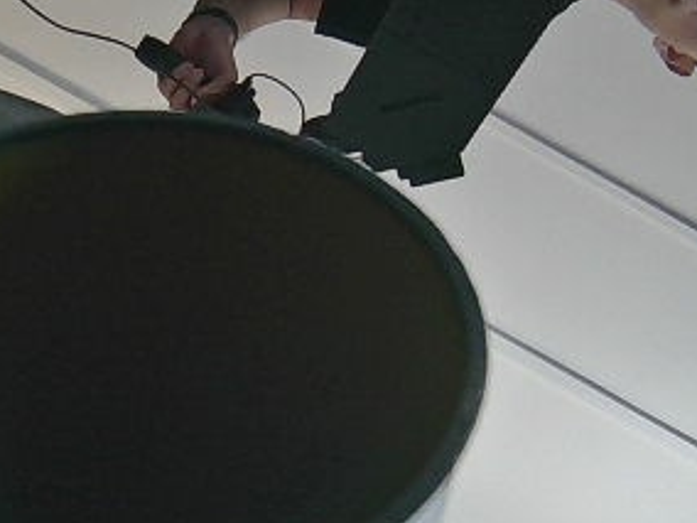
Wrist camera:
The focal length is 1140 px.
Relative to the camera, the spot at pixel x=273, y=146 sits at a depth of 14.8 cm.
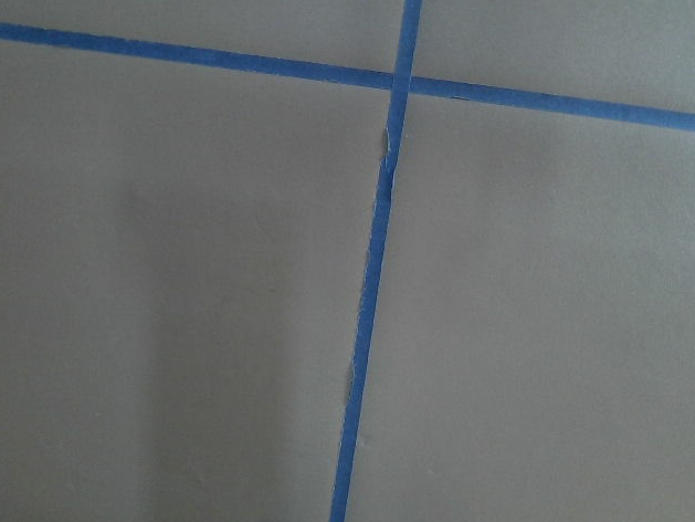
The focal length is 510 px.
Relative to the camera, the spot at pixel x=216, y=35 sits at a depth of 31.2 cm.
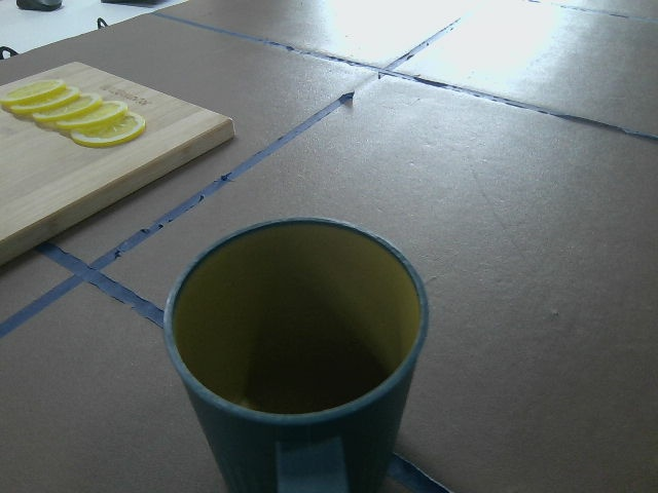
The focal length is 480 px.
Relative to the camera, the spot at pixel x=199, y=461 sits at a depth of 20.9 cm.
